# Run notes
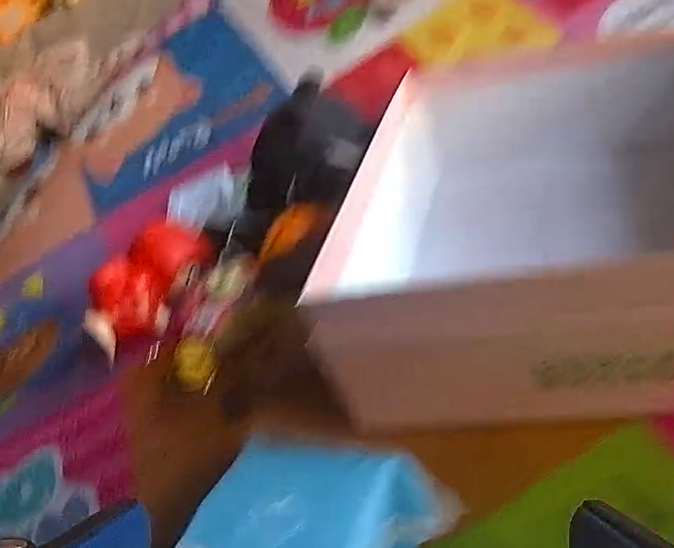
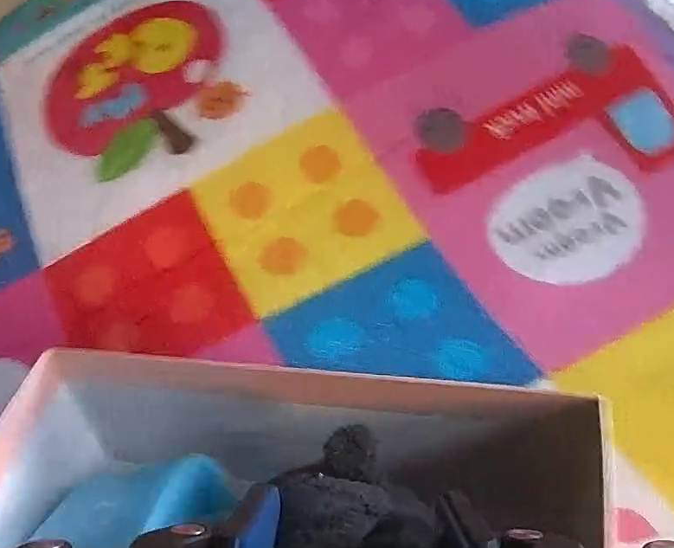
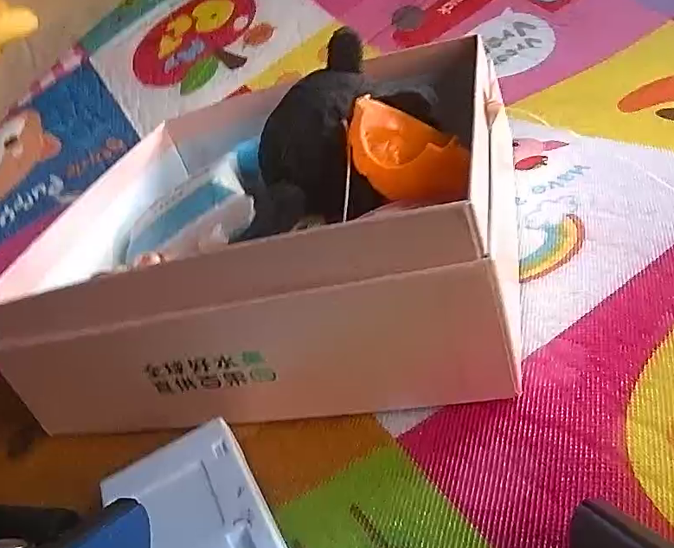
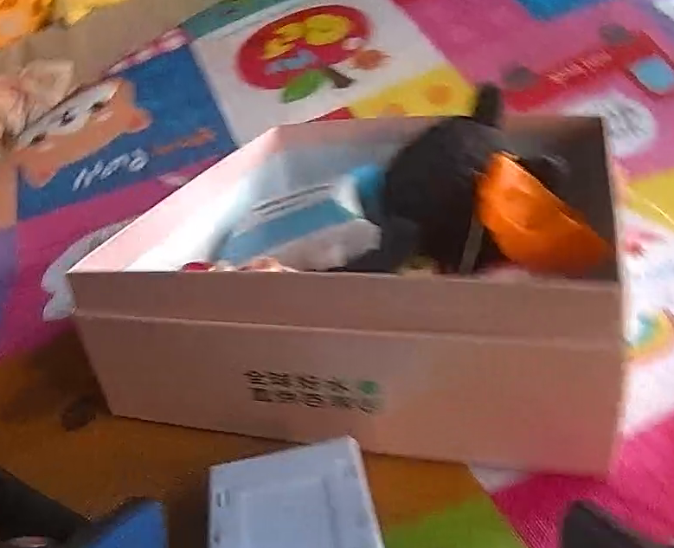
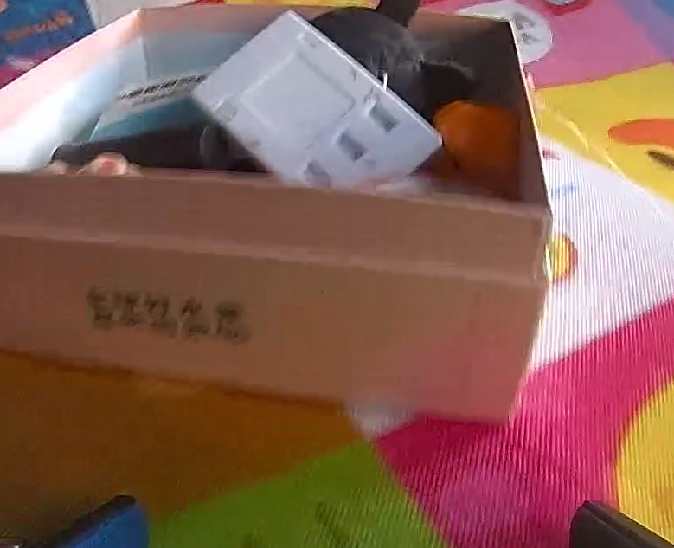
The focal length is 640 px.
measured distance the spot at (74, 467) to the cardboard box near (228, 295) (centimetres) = 6.5
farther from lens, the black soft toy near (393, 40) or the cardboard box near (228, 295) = black soft toy
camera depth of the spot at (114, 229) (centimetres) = 15.9
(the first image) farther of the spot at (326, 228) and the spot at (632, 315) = spot at (326, 228)
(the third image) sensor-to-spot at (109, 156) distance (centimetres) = 51.3
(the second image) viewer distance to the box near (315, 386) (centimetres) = 19.6
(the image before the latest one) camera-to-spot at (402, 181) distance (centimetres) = 28.0
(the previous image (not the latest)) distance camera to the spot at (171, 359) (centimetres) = 22.5
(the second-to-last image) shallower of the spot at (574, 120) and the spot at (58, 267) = spot at (574, 120)
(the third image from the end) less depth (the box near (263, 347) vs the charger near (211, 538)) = charger
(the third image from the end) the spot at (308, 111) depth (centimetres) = 26.6
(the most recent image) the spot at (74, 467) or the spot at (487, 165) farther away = spot at (487, 165)
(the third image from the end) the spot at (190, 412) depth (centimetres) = 22.1
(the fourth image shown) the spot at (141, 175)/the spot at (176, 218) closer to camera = spot at (176, 218)
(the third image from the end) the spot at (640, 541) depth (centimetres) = 9.4
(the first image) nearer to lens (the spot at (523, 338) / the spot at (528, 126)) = spot at (523, 338)
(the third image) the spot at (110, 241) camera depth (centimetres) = 31.1
